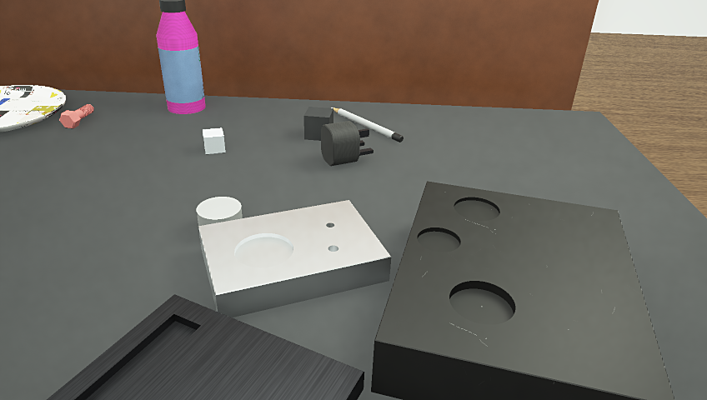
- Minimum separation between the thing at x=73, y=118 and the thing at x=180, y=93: 9 cm
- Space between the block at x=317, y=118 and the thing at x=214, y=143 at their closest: 9 cm
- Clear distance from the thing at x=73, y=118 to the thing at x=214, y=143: 17 cm
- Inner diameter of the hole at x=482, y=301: 4 cm
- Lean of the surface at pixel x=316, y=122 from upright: 0°
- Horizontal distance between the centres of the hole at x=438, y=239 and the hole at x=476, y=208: 6 cm
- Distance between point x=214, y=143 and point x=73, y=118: 19 cm
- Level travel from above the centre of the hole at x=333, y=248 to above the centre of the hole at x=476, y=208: 12 cm
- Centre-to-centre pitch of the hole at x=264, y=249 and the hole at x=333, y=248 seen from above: 5 cm
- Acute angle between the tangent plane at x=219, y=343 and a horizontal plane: 0°
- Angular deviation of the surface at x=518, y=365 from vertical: 90°
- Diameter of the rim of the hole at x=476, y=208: 4 cm
